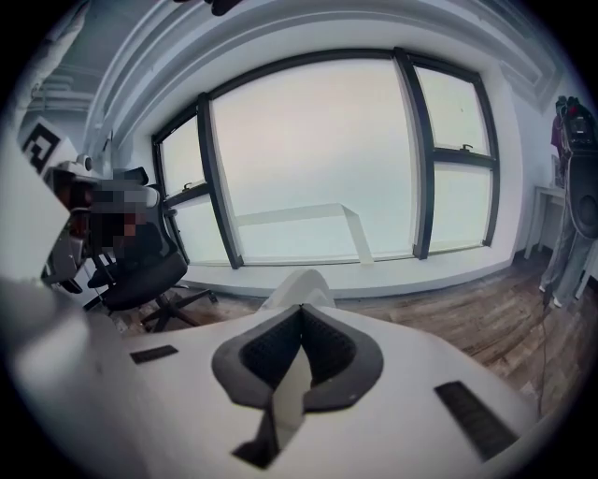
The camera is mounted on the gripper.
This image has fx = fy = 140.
distance from camera to pixel <393, 243>? Answer in a sentence.

It's roughly 1.049 m from the lens.

What depth would a depth sensor at the camera report for pixel <370, 146>? Tell me briefly.

Maybe 0.857 m.

Tell me the distance between the camera and pixel <319, 207>. Tell me briefly.

1.070 m or so.

Quick one: depth of pixel <416, 239>? Answer in a sentence.

Pixel <416, 239> sits about 0.974 m away.

Give me the depth of pixel <326, 246>. Answer in a sentence.

That's 1.163 m.

What's the distance from my viewpoint to pixel <243, 231>? Tell me briefly.

Estimated at 1.269 m.

Depth to pixel <303, 140>, please. Answer in a sentence.

Its depth is about 0.928 m.

Quick check: how far is pixel <393, 243> from pixel <243, 231>? Tell me briefly.

Close to 1.336 m.

